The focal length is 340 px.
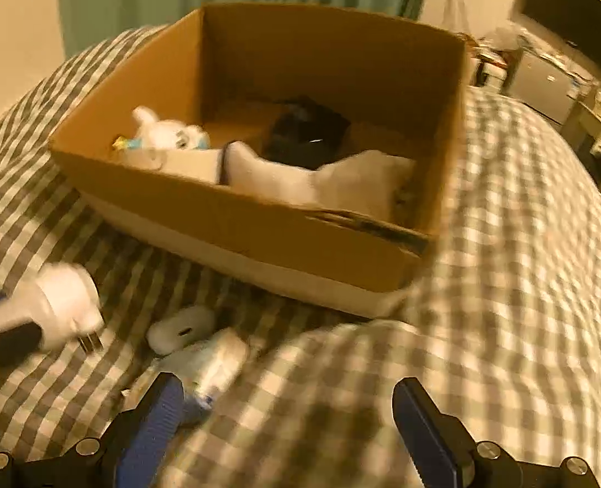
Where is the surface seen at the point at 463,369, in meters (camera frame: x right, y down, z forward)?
(0.074, 0.054, 0.132)

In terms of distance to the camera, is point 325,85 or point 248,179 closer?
point 248,179

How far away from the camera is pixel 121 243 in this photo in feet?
0.77

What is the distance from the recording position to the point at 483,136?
0.26 m

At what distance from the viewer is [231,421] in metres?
0.12

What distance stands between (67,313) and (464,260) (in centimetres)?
22.9

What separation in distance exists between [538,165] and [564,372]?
0.19m

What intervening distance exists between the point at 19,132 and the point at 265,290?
27.9cm

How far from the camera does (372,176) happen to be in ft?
0.59

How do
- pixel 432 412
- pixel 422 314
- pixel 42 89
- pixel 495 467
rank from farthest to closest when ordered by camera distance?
pixel 42 89, pixel 422 314, pixel 432 412, pixel 495 467

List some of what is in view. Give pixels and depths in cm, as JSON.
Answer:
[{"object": "bottle", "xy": [36, 313], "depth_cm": 12.8}, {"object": "white sock", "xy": [323, 178], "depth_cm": 18.9}, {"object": "small white rounded case", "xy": [182, 327], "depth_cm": 19.4}, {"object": "white plush toy", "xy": [163, 137], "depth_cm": 19.5}, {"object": "checked bedspread", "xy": [538, 250], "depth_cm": 18.1}]

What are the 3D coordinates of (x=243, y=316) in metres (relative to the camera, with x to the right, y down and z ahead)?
(-0.035, 0.044, 0.203)

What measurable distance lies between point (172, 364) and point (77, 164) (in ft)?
0.40

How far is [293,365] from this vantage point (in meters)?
0.15

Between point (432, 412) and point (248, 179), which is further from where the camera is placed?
point (248, 179)

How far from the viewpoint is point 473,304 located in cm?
16.2

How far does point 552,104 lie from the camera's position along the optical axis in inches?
52.28

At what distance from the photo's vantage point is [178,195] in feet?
0.45
